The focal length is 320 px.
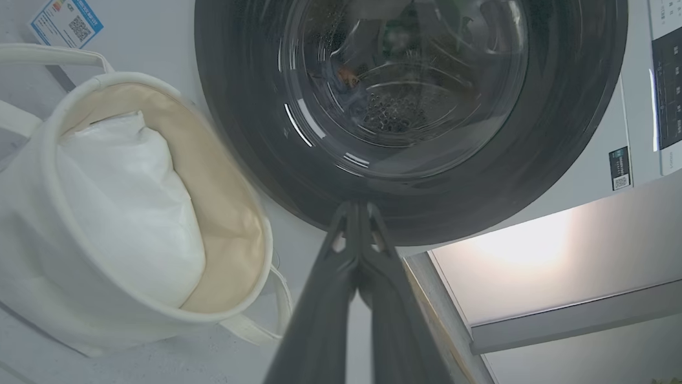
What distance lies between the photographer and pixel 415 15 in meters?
0.388

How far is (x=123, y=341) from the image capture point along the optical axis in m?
0.413

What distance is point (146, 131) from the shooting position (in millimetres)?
478

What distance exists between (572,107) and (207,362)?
68.4 cm

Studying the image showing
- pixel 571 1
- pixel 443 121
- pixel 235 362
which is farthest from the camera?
pixel 235 362

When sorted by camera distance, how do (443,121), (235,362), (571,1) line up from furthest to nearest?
1. (235,362)
2. (443,121)
3. (571,1)

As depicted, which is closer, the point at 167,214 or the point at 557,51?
the point at 557,51

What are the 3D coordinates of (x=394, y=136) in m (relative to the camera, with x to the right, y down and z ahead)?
(0.080, -0.084, 0.475)

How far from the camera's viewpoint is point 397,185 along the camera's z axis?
0.458m

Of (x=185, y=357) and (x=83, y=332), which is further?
(x=185, y=357)

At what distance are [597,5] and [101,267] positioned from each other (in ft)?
1.736

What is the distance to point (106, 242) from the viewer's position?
16.44 inches

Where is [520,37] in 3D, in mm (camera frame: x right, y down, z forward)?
(217, -188, 359)

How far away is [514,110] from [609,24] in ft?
0.414

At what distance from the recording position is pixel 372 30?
1.342ft

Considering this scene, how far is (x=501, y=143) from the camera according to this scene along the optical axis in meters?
0.396

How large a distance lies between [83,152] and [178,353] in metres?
0.346

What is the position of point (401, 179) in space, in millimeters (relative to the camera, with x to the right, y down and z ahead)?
(87, -18, 464)

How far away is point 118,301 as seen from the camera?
322mm

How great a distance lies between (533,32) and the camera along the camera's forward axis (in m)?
0.346

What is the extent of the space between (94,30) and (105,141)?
0.165 m

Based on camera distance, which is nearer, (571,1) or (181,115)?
(571,1)

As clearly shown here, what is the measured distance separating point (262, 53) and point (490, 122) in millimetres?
310
